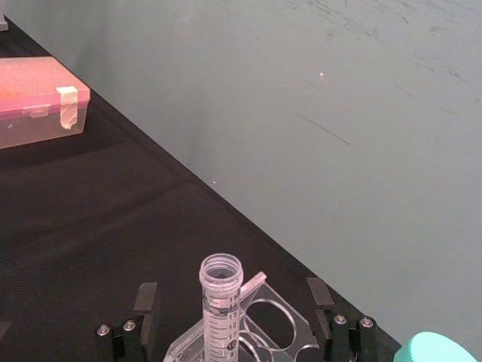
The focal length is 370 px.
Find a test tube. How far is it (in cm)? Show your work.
Location: (220, 308)
Opposite edges: (202, 310), (240, 310)
Apparent size = 240 - 202 = 38 px
Actual size ≈ 1.6 cm
Distance from the camera = focal length × actual size / apparent size = 370 × 1.6 / 38 = 15.6 cm
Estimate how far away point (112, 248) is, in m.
0.299
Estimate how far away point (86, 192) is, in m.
0.339
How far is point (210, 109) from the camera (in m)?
0.826
